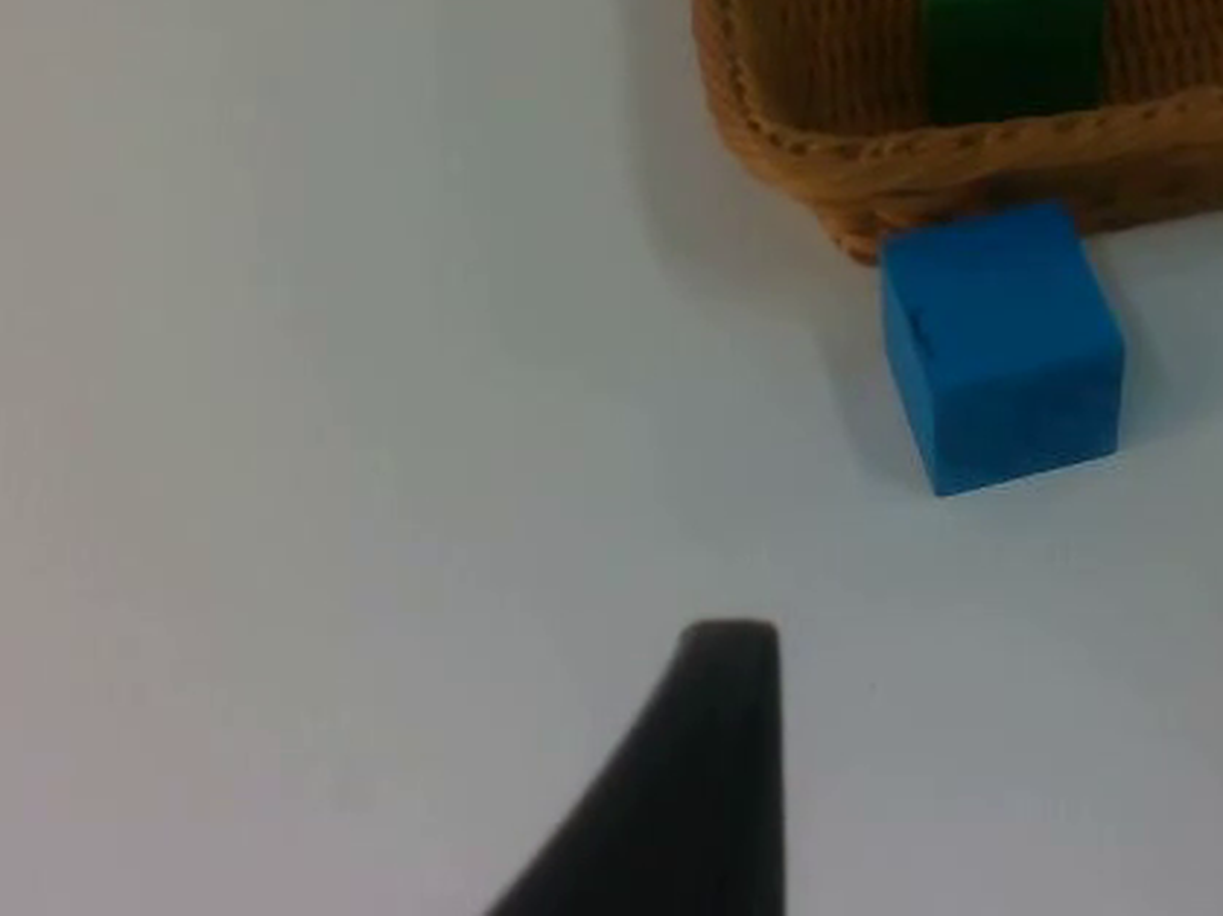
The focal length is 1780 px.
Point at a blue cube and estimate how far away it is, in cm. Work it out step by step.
Pixel: (1002, 334)
Opposite edges: (972, 220), (1037, 471)
Apparent size = sqrt((1037 - 972)**2 + (471 - 220)**2) = 259 px
Actual size ~ 6.6 cm
Depth = focal length * actual size / apparent size = 1780 * 6.6 / 259 = 45.4 cm
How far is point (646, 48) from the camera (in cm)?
57.1
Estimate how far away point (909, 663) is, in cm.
43.0
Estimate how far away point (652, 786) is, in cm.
9.1
